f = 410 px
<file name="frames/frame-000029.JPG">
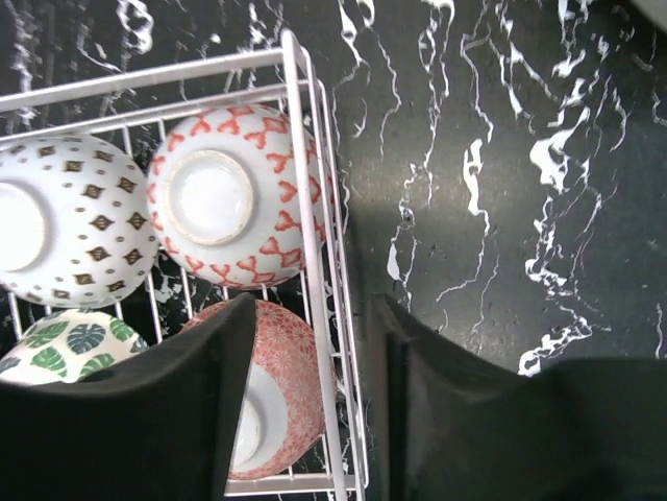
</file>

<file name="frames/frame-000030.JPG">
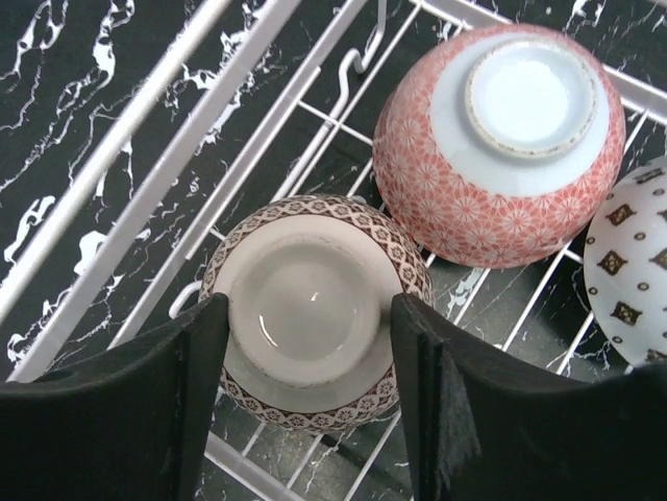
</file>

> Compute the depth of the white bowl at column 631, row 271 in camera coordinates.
170 mm
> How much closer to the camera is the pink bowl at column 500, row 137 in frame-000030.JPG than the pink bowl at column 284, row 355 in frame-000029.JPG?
86 mm
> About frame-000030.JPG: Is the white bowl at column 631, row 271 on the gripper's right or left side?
right
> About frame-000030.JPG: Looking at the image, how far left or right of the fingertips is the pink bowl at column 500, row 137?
70 mm right
